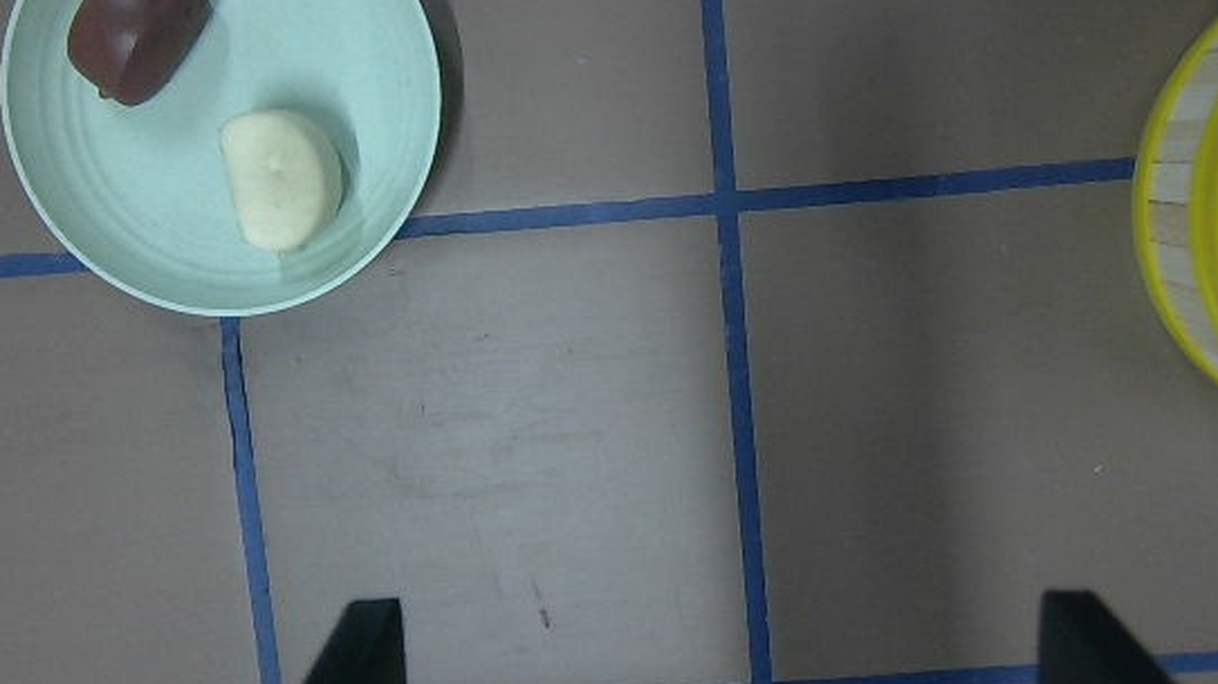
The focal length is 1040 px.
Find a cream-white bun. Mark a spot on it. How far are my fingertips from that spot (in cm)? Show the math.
Where the fingertips would meet: pixel (714, 621), depth ≈ 16.0 cm
Cream-white bun: pixel (283, 178), depth ≈ 45.0 cm
Ahead = object depth − fingertip depth = 45.0 − 16.0 = 29.0 cm
Right of the fingertips ≈ -16.4 cm
Down from the fingertips ≈ -8.8 cm
Straight-line distance = √(ahead² + right² + down²) = √(29.0² + (-16.4)² + (-8.8)²) = 34.5 cm
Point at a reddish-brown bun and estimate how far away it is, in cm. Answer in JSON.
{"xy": [135, 28], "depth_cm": 44.7}
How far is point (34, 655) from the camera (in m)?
0.516
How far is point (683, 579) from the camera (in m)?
0.501
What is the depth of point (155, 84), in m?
0.474
